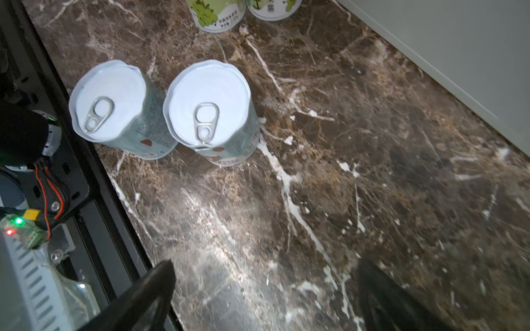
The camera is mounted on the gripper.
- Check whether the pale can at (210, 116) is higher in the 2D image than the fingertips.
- yes
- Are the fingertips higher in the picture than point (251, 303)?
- yes
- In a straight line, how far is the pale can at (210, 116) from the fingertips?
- 11.5cm
